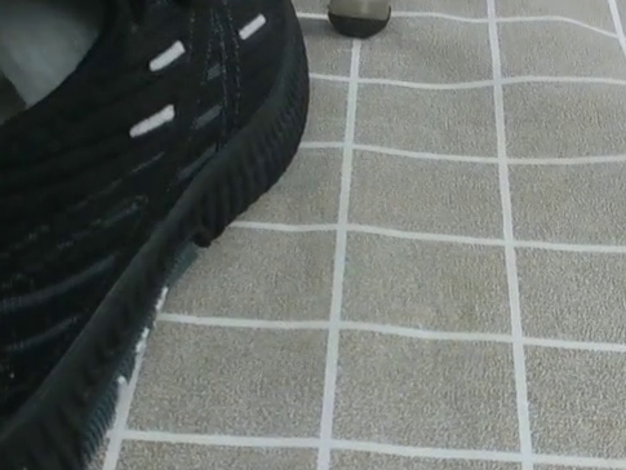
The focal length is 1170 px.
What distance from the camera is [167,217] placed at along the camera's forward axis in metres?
0.271

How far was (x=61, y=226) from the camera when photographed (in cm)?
23.2

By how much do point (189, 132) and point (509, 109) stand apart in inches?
5.46

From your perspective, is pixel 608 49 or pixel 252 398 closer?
pixel 252 398

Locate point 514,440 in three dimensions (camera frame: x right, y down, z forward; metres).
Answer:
(0.049, 0.050, 0.278)

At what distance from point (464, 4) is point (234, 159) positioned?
0.155 metres

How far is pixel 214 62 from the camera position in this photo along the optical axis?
290mm

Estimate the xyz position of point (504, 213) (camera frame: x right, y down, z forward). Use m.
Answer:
(0.056, -0.006, 0.341)

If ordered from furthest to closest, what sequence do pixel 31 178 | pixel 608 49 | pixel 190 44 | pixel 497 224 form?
1. pixel 608 49
2. pixel 497 224
3. pixel 190 44
4. pixel 31 178

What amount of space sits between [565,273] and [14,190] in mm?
163

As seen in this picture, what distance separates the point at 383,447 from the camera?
27.6 cm

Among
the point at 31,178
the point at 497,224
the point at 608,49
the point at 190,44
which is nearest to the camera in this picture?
the point at 31,178

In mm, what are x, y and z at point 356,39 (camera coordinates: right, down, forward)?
(15, -66, 400)

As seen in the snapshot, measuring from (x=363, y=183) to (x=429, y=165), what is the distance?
0.074 feet

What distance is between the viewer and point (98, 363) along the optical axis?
0.829 feet

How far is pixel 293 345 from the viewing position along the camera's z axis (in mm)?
300

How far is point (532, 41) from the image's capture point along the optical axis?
1.349ft

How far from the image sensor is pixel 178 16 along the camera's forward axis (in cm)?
27.9

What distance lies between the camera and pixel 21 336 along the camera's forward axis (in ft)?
0.753

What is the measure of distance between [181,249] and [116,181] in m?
0.046

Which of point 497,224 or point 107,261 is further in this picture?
point 497,224

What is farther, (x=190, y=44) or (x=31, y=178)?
(x=190, y=44)

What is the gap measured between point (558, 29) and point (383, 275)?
0.480 feet
